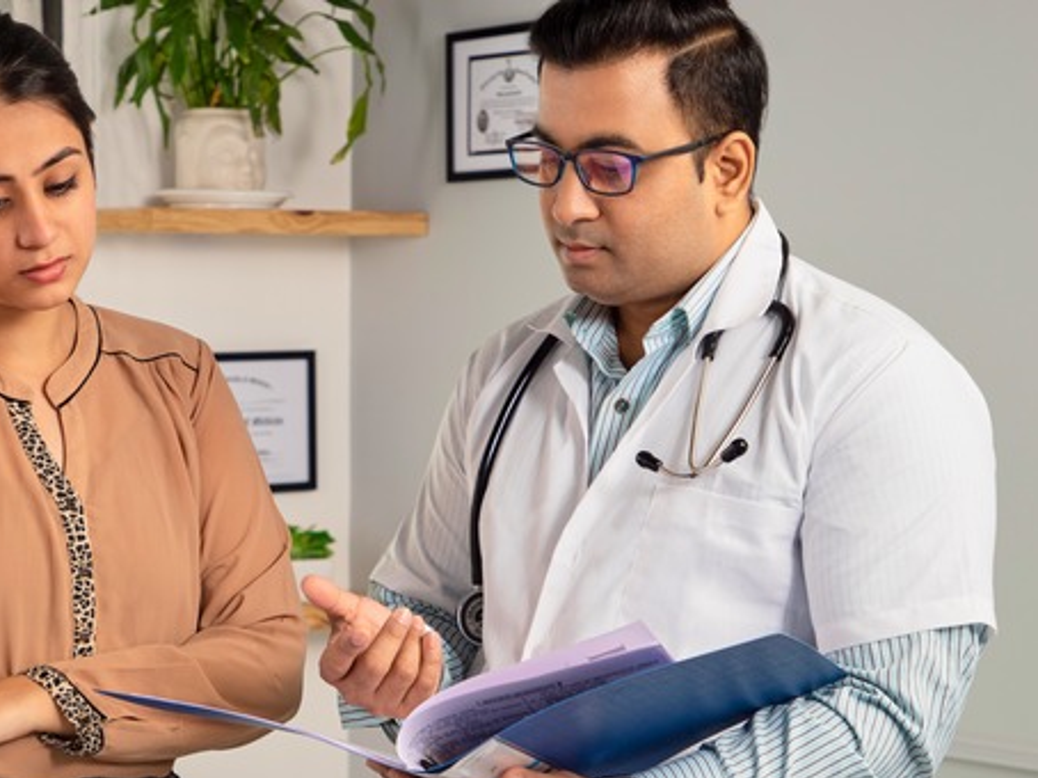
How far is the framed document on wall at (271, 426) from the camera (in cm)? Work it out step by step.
Edge pixels: (273, 350), (274, 492)
Actual size ≈ 27.8 cm
Size in the image = √((274 - 273)² + (492 - 350)²) = 142 px
Focal length ≈ 1910 px
Distance = focal length × actual size / size in the image = 1910 × 27.8 / 142 = 373.9 cm
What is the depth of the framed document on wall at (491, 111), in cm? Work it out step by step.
Edge pixels: (489, 26), (489, 180)
Actual size ≈ 28.5 cm
Size in the image = 180 - 26 = 154 px
Distance = focal length × actual size / size in the image = 1910 × 28.5 / 154 = 353.5 cm
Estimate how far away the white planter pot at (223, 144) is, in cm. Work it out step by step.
Edge pixels: (170, 148), (265, 148)
Actual size ≈ 17.0 cm
Size in the image = 265 - 170 = 95 px
Distance = focal length × actual size / size in the image = 1910 × 17.0 / 95 = 341.8 cm
